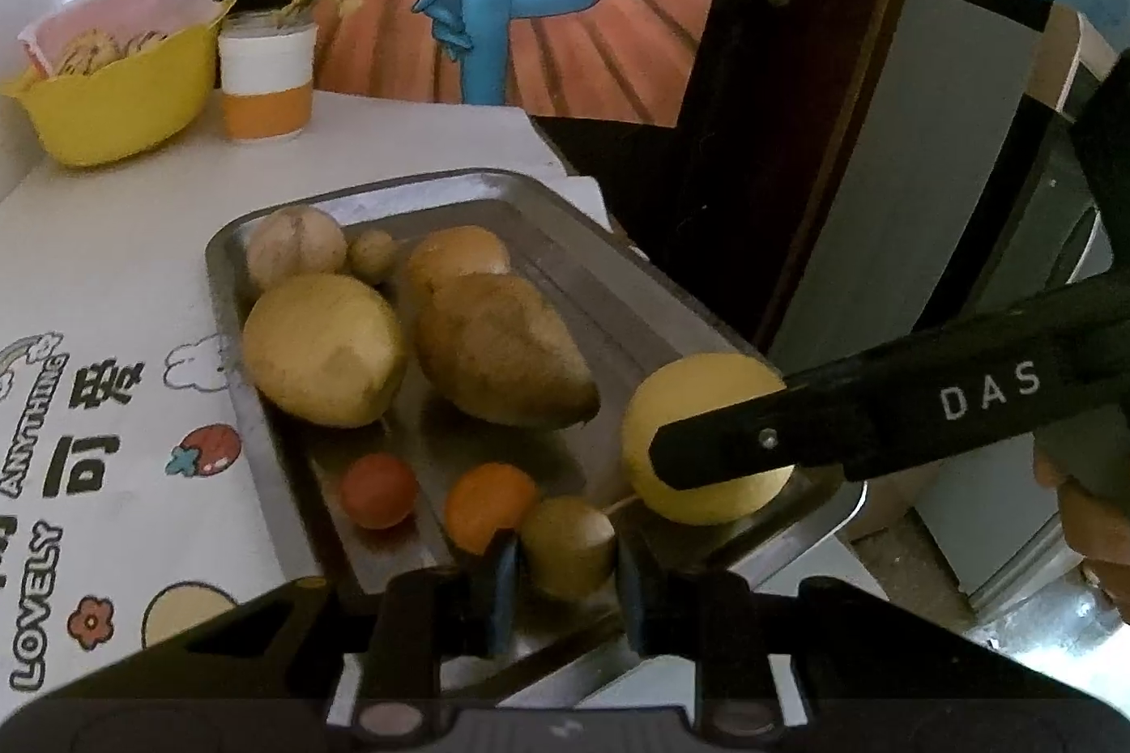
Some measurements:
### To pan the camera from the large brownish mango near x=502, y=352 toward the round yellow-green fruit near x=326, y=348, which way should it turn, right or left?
left

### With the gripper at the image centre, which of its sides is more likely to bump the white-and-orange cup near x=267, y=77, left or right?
left

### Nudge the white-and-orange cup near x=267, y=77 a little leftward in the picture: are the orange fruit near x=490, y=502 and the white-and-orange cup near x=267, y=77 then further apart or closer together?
further apart

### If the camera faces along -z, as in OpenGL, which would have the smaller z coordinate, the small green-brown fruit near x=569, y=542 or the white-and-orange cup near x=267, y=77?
the white-and-orange cup

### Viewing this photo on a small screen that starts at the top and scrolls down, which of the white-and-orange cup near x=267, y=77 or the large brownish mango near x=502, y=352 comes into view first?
the white-and-orange cup

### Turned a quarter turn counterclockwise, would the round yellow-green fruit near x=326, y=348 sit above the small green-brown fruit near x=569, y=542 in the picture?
no

